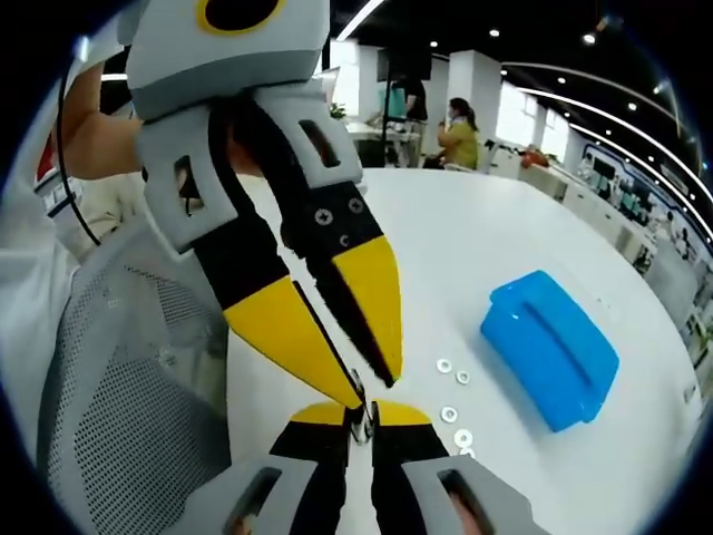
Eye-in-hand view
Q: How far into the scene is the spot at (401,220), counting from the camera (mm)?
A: Around 419 mm.
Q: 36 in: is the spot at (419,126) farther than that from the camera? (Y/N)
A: Y.
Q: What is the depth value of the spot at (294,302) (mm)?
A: Its depth is about 67 mm.
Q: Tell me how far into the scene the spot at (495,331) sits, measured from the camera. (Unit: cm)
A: Approximately 20.9 cm.
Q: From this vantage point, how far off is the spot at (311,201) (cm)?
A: Depth: 6.8 cm.
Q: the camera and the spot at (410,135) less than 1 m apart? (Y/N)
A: N.
